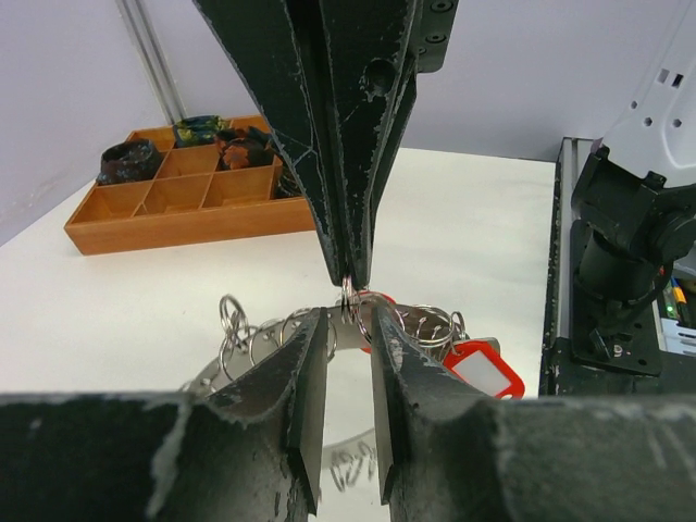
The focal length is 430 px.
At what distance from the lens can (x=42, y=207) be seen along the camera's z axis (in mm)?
642

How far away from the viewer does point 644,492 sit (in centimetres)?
2.9

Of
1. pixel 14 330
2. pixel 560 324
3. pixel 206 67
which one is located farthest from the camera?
pixel 206 67

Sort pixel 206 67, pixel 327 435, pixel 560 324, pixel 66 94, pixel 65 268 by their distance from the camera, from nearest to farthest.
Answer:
pixel 327 435 < pixel 560 324 < pixel 65 268 < pixel 66 94 < pixel 206 67

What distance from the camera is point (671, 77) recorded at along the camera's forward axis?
0.898 ft

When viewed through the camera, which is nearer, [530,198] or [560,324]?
[560,324]

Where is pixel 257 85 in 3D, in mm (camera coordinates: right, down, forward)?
(-24, -42, 103)

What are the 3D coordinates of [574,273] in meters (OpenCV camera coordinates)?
(0.225, 0.014, 0.432)

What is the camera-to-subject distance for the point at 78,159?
2.286 feet

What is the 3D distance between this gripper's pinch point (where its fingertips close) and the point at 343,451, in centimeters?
23.0

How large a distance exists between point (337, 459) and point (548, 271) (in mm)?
293

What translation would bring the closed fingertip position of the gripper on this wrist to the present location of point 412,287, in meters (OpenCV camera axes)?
(0.065, 0.010, 0.307)

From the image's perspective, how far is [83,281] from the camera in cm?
51.6

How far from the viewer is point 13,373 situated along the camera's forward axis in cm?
42.4

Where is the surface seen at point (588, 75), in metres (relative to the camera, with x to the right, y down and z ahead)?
(0.325, -0.256, 0.582)

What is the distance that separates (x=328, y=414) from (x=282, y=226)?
10.10 inches

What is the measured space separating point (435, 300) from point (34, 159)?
626mm

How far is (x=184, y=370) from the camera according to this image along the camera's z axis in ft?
1.336

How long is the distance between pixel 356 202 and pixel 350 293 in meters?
0.040

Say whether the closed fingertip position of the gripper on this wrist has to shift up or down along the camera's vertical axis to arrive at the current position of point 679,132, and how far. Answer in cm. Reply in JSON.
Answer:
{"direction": "up", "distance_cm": 10.5}

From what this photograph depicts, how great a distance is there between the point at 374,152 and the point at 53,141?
28.88 inches

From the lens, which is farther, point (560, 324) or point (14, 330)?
point (14, 330)

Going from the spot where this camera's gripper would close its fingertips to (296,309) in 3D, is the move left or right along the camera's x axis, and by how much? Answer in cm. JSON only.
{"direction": "left", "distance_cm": 5.9}

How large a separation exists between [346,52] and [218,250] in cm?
47.2

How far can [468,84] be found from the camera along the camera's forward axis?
0.640 metres

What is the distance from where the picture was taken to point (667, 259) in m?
0.332
